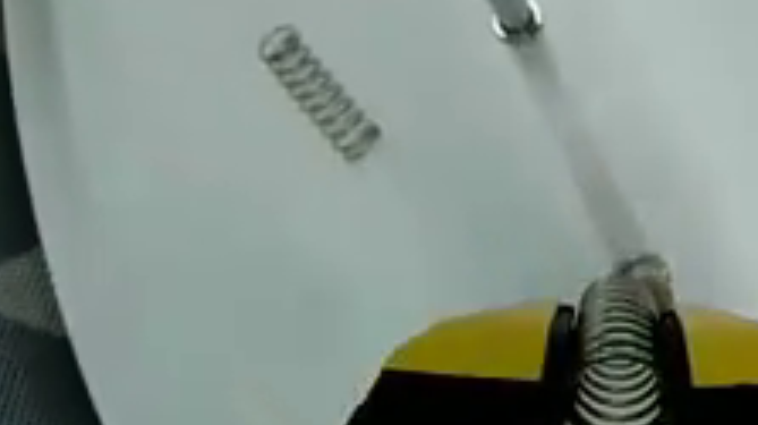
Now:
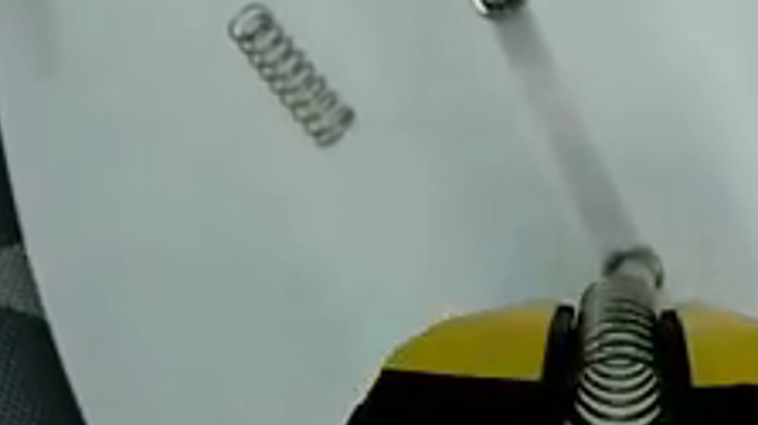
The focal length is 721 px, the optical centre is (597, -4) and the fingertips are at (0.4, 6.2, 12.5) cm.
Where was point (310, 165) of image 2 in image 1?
[336, 181]
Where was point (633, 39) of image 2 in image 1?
[643, 64]
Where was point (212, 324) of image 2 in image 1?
[232, 333]
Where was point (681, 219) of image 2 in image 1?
[687, 234]
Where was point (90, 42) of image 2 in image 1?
[115, 60]
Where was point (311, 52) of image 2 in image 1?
[337, 73]
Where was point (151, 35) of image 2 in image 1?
[178, 55]
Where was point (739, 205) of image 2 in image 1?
[740, 220]
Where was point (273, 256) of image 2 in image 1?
[297, 268]
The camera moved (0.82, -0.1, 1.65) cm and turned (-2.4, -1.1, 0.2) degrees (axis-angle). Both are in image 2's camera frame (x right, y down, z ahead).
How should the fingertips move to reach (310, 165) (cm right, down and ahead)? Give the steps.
Same point in image 1: (336, 181)
Lens distortion: significant, but it mostly cancels in the depth
Without the rotation = (336, 181) rotated by (2.4, 1.1, -0.2) degrees = (355, 149)
Parallax in x = 355 - 310 = 45 px
Pixels from centre = 355 - 597 = -242 px
Depth = (focal length × move right - pixels from centre × move ahead) / parallax = (721 × 0.82 - (-242) × 1.65) / 45 = (591.22 - (-399.3)) / 45 = 990.52 / 45 = 22.0 cm
Right of the camera ≈ -9.5 cm
Down from the camera ≈ 5.6 cm
From the fingertips = (right, down, depth) - fingertips = (-9.5, 5.6, 22.0) - (0.4, 6.2, 12.5) = (-9.9, -0.6, 9.5) cm
Between the fingers? no
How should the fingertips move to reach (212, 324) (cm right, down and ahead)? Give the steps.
Same point in image 1: (232, 333)
Lens distortion: too large to triangulate
Estimated depth ≈ 19.8 cm
Right of the camera ≈ -12.9 cm
Down from the camera ≈ 11.0 cm
From the fingertips = (right, down, depth) - fingertips = (-12.9, 11.0, 19.8) - (0.4, 6.2, 12.5) = (-13.3, 4.8, 7.3) cm
Between the fingers? no
